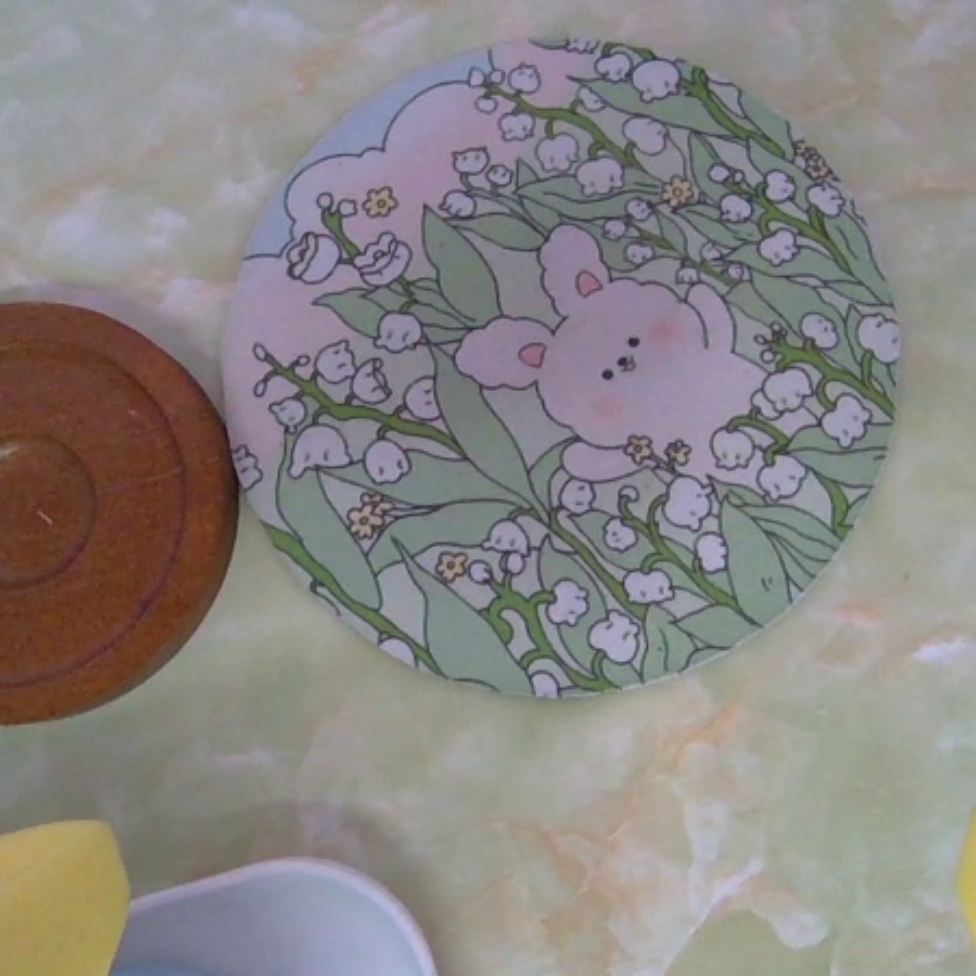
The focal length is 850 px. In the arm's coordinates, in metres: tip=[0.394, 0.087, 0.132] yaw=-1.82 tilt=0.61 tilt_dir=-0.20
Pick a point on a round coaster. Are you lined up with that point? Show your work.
Round coaster: pixel (564, 335)
Going straight down, the gripper lands at: (557, 754)
Gap right in the picture ≈ 0.005 m
Gap up in the picture ≈ 0.109 m
Picture right, in the arm's axes = (cos(yaw), sin(yaw)) = (cos(-1.82), sin(-1.82)) = (-0.247, -0.969)
Picture up, in the arm's axes = (-sin(yaw), cos(yaw)) = (0.969, -0.247)
Move = gap right × picture right + gap up × picture up = 0.005 × (-0.247, -0.969) + 0.109 × (0.969, -0.247) = (0.104, -0.032) m
Target = tip + move = (0.394, 0.087) + (0.104, -0.032) = (0.498, 0.055) m
Distance to move = √(0.104² + (-0.032)²) = 0.109 m
Lined up (within 0.02 m)? 0.109 ≥ 0.02, so no
